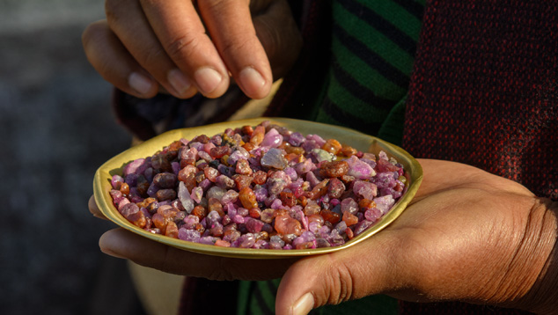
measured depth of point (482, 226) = 327 millimeters.
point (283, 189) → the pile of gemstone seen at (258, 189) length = 12 millimeters.
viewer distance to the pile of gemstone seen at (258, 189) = 355 millimeters.
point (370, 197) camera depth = 348 millimeters.
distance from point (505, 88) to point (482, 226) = 76 millimeters.
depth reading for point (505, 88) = 367 millimeters.
